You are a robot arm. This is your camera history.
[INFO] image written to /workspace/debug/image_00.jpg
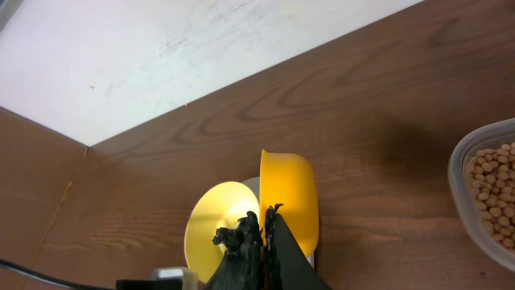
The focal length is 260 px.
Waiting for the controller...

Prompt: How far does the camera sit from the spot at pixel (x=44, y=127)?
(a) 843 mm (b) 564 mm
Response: a

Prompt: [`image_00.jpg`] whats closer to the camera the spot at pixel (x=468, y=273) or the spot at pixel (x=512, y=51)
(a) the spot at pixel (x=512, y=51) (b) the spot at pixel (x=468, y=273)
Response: b

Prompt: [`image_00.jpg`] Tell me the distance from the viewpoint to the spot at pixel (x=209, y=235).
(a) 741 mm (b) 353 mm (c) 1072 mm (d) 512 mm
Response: b

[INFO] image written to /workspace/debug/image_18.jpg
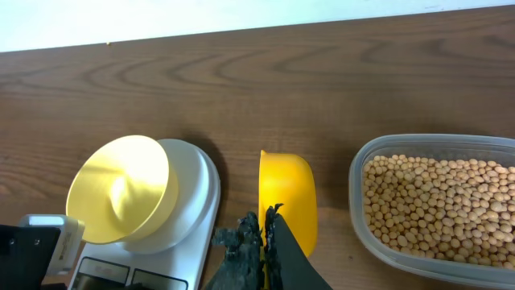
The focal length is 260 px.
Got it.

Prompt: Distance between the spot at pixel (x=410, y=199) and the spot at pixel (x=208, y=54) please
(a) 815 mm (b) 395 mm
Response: b

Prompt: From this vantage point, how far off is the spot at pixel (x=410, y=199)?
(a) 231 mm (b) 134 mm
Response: a

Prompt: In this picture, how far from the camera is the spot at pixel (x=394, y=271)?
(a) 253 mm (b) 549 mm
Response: a

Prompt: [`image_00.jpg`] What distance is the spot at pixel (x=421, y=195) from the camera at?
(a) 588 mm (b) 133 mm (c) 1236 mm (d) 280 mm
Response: d

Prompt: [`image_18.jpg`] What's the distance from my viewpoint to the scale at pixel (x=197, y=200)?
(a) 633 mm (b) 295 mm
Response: b

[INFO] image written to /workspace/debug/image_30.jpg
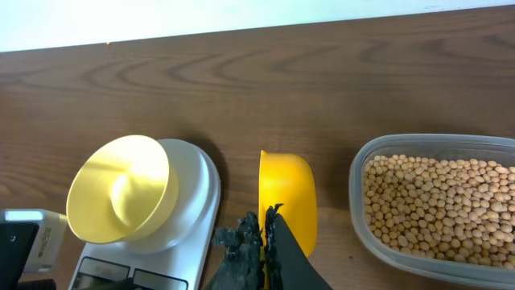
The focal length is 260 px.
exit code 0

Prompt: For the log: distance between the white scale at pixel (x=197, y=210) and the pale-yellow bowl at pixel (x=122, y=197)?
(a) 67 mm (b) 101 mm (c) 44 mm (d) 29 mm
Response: b

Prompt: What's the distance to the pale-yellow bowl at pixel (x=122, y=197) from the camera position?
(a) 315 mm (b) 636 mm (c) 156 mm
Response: a

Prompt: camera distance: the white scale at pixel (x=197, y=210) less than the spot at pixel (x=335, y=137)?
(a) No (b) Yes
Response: b

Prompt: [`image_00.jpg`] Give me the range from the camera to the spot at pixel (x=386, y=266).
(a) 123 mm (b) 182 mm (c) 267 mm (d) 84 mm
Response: c

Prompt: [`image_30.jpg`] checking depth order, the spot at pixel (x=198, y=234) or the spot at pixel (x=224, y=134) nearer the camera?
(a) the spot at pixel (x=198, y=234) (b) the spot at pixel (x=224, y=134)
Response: a

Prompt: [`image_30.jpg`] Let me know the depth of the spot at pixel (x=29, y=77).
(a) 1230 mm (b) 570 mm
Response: b

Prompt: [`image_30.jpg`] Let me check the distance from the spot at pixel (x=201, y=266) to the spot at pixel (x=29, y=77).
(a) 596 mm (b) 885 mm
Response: a

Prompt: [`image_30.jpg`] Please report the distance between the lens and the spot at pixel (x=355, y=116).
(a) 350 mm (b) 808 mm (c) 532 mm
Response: a

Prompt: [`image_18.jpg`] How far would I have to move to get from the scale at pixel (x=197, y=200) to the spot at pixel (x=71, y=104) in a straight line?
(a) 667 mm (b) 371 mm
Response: b

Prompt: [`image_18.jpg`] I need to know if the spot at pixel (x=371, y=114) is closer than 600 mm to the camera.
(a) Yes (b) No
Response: a

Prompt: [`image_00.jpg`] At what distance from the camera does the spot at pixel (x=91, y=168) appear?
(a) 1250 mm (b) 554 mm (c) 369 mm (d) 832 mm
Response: d

